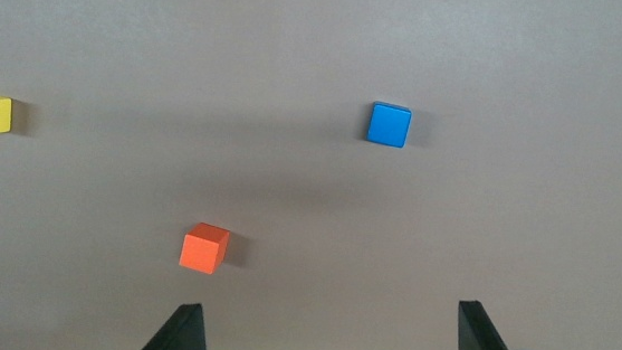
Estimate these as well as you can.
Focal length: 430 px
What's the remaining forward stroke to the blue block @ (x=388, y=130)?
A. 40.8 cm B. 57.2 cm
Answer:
A.
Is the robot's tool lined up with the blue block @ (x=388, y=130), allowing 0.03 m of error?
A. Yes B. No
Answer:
B.
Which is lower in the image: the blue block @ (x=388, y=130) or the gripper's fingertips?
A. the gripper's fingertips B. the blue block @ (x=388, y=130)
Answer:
A.
